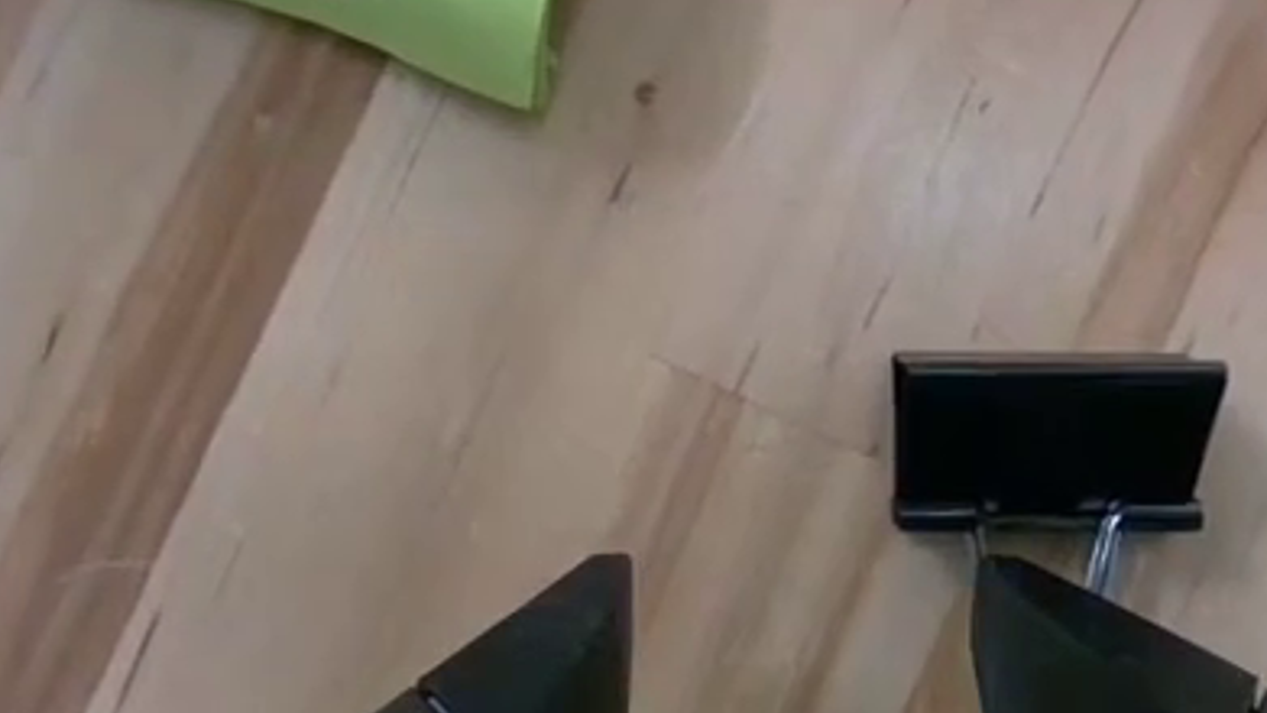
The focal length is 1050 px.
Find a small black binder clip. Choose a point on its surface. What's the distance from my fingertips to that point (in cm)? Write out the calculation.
Where the fingertips would meet: pixel (823, 610), depth ~ 11.0 cm
Small black binder clip: pixel (1061, 442), depth ~ 11.1 cm
Ahead = object depth - fingertip depth = 11.1 - 11.0 = 0.1 cm
Right of the fingertips ~ 2.5 cm
Down from the fingertips ~ -1.7 cm
Distance = sqrt(ahead**2 + right**2 + down**2) = sqrt(0.1**2 + 2.5**2 + (-1.7)**2) = 3.0 cm
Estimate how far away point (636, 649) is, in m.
0.121
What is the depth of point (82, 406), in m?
0.126
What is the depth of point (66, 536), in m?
0.126
